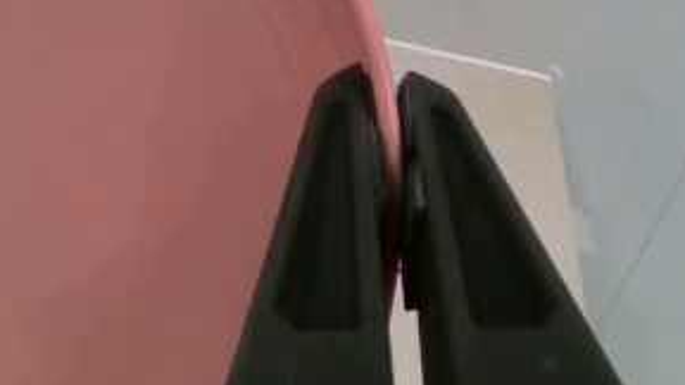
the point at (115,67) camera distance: 161 millimetres
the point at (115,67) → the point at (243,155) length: 38 millimetres
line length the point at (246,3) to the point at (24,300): 84 millimetres
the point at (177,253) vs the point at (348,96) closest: The point at (348,96)
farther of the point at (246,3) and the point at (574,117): The point at (574,117)
